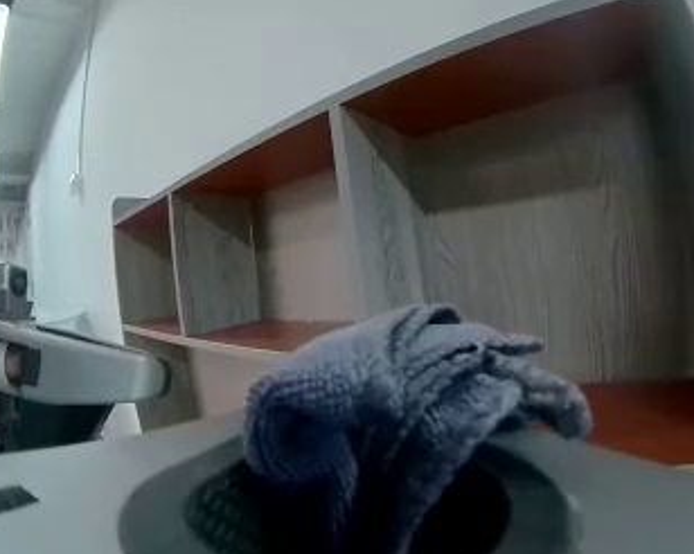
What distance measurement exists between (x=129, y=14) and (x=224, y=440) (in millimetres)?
1581

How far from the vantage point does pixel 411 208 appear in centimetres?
33.1

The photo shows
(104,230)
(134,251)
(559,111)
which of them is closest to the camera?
(559,111)

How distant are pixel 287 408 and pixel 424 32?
0.415m

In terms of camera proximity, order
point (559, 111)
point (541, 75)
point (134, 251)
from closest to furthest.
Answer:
point (541, 75), point (559, 111), point (134, 251)

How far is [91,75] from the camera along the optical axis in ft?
4.209

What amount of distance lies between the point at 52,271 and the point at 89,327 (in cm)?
116.5

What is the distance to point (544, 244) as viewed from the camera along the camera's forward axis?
11.42 inches

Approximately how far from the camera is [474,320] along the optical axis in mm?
342

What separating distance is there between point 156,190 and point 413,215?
28.39 inches

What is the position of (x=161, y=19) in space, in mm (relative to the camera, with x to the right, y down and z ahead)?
(-562, -738, 769)

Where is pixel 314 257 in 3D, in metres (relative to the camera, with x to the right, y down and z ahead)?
(-0.046, -0.026, 0.471)

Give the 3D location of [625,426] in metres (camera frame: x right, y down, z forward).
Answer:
(0.192, 0.112, 0.191)

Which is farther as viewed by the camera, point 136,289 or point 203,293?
point 136,289

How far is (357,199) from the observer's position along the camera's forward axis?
0.259 m

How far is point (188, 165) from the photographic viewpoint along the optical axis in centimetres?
67.4

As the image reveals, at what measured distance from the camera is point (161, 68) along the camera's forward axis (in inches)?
29.72

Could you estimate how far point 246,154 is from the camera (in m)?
0.342

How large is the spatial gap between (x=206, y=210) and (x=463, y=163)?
367 millimetres

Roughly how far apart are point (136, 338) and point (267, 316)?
0.340 meters

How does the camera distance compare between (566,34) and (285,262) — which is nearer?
(566,34)

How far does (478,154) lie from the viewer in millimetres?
314

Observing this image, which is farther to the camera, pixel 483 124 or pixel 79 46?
pixel 79 46
